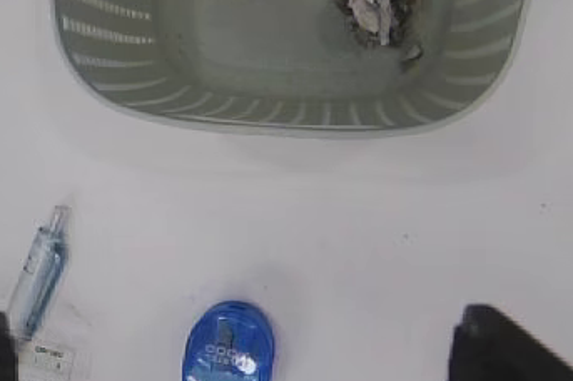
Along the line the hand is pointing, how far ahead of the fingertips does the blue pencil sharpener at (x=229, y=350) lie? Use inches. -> 6.7 inches
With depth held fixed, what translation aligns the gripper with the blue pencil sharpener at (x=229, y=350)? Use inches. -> 0.1 inches right and 5.3 inches down
